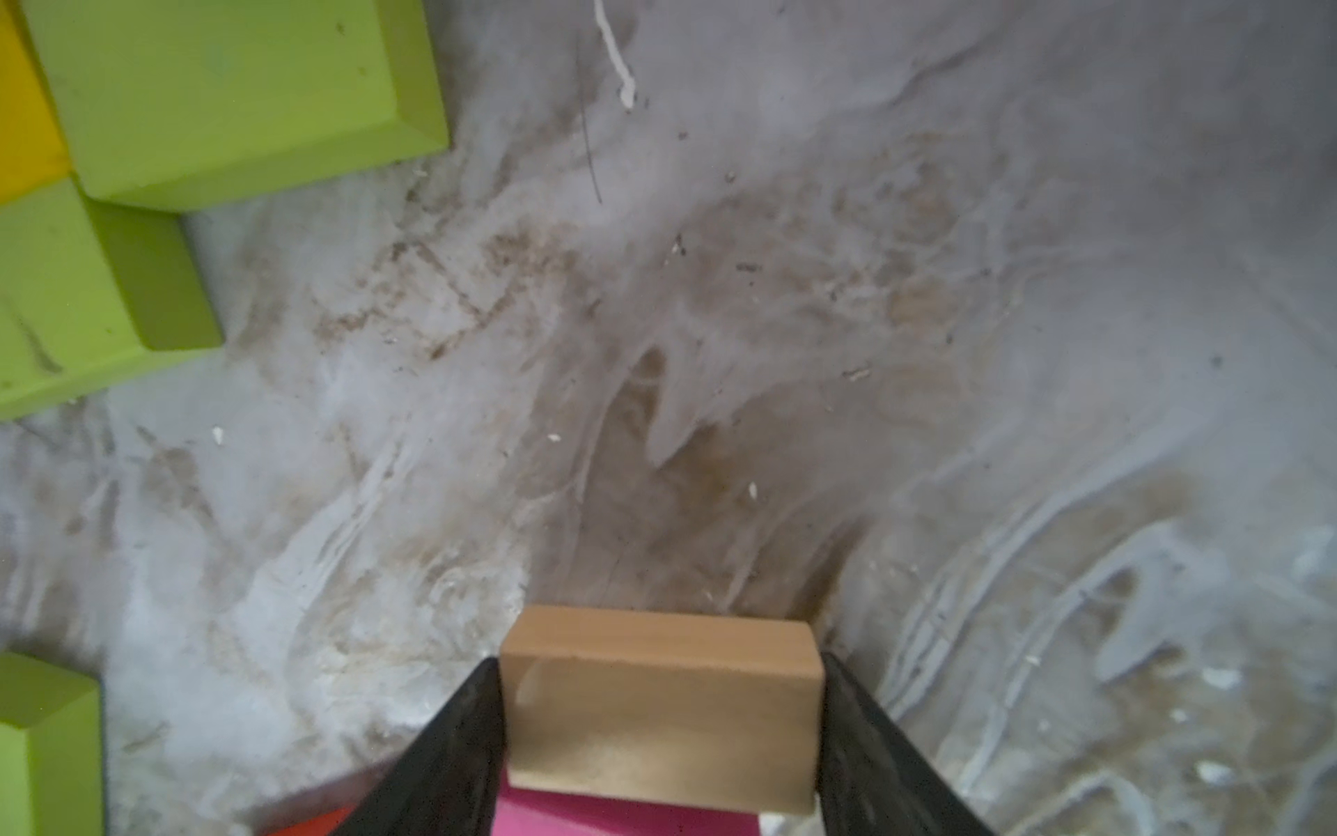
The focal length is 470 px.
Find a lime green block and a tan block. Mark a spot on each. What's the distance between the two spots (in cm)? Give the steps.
Lime green block: pixel (104, 306), depth ≈ 8.1 cm
Tan block: pixel (657, 706), depth ≈ 8.4 cm
Difference across the image ≈ 11.7 cm
Depth difference = 8.4 - 8.1 = 0.3 cm
Straight-line distance = √(difference across the image² + depth difference²) = √(11.7² + 0.3²) = 11.7 cm
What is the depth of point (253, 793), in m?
0.121
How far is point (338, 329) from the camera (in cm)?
9.4
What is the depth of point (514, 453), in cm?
9.5
